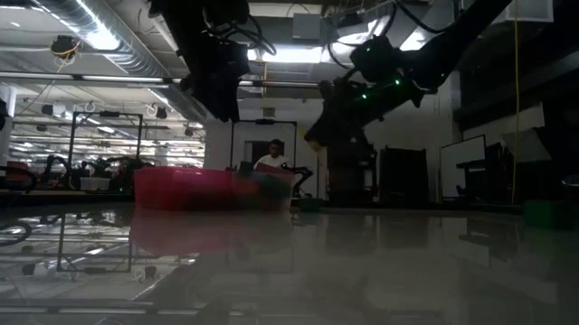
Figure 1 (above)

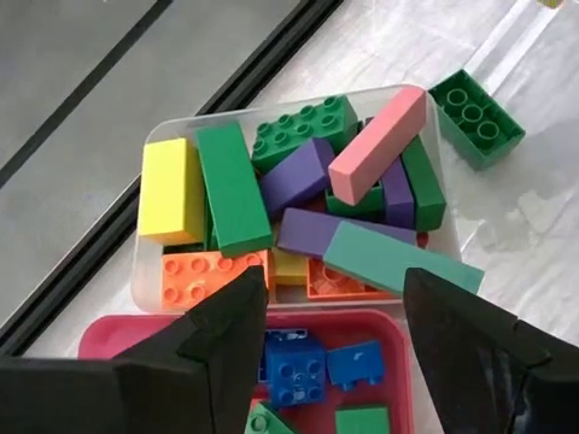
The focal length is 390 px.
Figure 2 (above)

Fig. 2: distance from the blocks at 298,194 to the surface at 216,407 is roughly 17 cm
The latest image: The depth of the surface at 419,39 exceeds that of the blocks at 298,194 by 9 cm.
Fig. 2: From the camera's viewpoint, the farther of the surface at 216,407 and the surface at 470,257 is the surface at 470,257.
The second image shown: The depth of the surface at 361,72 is 32 cm.
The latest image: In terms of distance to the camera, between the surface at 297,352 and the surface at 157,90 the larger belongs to the surface at 157,90.
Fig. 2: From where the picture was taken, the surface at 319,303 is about 20 cm away.
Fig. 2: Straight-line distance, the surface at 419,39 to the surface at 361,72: 5 cm.
